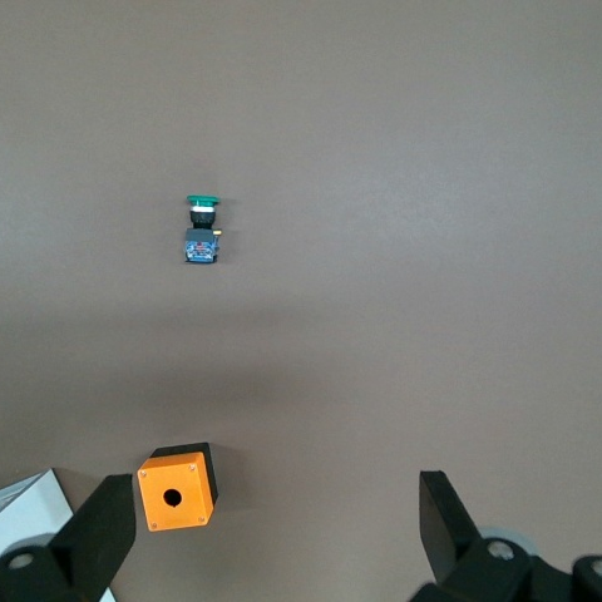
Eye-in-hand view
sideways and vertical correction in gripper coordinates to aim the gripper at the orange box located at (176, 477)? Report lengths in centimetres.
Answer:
left: 14.1 centimetres, down: 18.9 centimetres
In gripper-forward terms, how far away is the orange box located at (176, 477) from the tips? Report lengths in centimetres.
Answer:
38.2 centimetres
